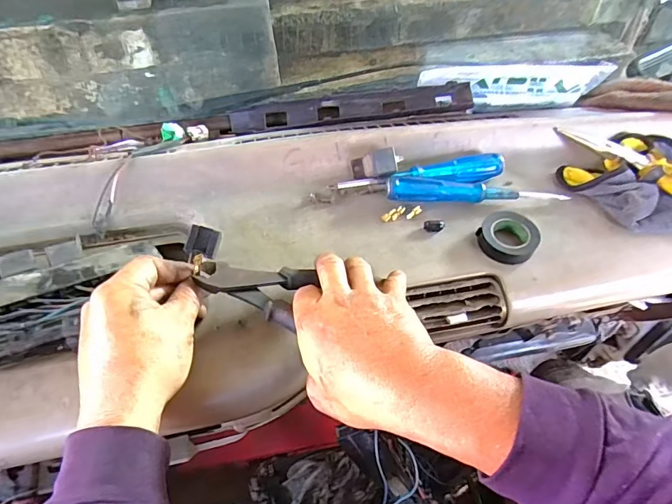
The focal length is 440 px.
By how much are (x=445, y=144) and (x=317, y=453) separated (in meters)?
0.566

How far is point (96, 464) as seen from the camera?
264 mm

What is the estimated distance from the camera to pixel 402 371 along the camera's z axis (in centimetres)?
28.1

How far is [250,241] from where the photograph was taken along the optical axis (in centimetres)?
44.1

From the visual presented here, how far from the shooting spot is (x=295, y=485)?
776 millimetres

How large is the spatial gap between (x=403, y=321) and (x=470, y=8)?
186.6 cm

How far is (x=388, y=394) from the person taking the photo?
279 millimetres

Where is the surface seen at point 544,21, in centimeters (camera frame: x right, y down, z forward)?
(81.7, -90.3, 172.4)

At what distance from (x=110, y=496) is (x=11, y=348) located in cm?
18.3

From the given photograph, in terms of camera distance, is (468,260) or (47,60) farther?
(47,60)

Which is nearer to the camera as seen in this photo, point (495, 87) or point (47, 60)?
point (495, 87)

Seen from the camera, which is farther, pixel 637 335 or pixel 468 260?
pixel 637 335

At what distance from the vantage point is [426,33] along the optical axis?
1885mm

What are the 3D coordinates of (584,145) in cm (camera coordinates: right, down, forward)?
(28.0, -12.0, 49.7)

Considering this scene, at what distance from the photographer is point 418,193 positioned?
462 millimetres

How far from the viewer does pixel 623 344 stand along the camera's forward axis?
1.013 meters

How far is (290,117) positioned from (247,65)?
132.9cm

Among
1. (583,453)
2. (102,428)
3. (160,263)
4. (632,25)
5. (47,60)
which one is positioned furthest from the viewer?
(632,25)

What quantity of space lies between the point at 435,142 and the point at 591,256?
201 millimetres

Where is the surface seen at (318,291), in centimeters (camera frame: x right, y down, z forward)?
(-1.4, 3.1, 34.8)

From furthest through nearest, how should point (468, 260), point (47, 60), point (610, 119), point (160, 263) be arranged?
1. point (47, 60)
2. point (610, 119)
3. point (468, 260)
4. point (160, 263)

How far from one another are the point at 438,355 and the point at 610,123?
394 millimetres

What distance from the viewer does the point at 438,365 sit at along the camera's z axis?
28.1cm
